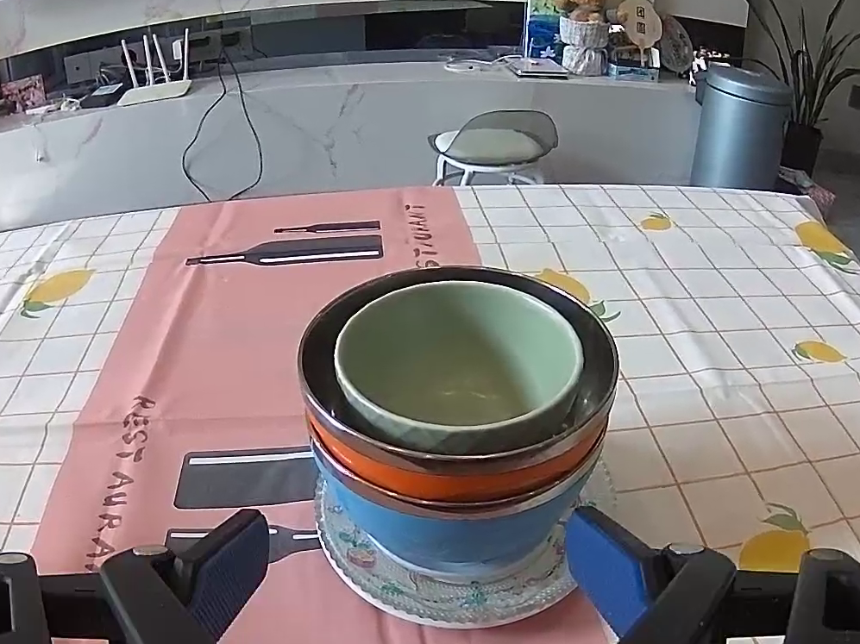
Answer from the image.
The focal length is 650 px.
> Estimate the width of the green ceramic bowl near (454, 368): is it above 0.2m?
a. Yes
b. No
b
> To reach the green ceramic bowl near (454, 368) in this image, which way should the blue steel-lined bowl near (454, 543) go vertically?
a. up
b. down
a
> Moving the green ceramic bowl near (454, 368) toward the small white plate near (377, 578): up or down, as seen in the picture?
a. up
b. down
b
